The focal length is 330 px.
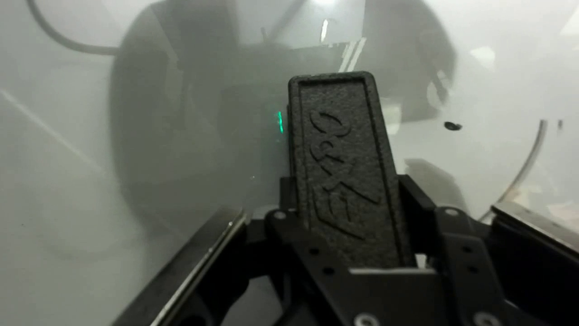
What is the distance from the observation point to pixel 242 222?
0.12 m

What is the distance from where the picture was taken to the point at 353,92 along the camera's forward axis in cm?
18.8

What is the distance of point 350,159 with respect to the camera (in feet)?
0.54

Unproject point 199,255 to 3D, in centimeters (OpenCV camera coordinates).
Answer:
(-2.6, 2.7, 9.8)

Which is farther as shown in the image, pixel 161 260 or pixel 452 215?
pixel 161 260

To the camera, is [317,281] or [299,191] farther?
[299,191]

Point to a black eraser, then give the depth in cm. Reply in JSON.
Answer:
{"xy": [341, 150], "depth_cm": 16.8}

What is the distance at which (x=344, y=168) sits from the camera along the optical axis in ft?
0.53

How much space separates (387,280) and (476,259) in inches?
1.01

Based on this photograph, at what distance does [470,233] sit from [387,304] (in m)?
0.05

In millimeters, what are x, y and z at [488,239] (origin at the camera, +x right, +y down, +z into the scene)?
(71, 27, 119)

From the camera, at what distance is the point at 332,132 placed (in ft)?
0.57

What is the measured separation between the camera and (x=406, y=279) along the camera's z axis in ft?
0.31

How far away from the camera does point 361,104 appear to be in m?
0.18

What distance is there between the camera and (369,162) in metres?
0.17

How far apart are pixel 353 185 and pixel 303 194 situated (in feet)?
0.08

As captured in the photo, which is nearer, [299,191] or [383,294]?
[383,294]

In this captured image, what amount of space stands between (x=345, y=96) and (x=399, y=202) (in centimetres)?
6.9
